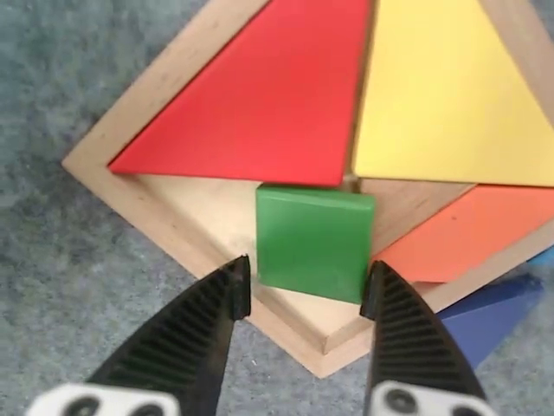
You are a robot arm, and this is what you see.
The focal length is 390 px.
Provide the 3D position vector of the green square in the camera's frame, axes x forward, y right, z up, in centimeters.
(11.8, 1.4, -1.2)
